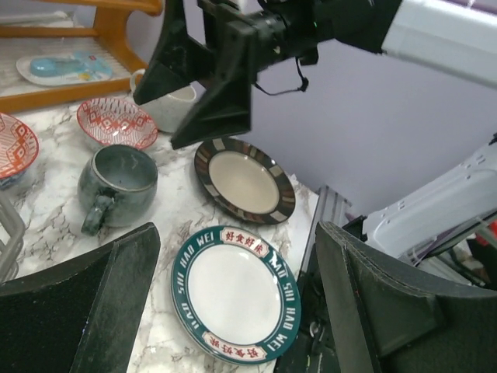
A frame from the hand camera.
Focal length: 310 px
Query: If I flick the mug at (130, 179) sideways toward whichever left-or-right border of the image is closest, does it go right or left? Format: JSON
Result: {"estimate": "left"}
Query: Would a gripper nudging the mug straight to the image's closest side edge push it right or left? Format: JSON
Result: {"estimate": "left"}
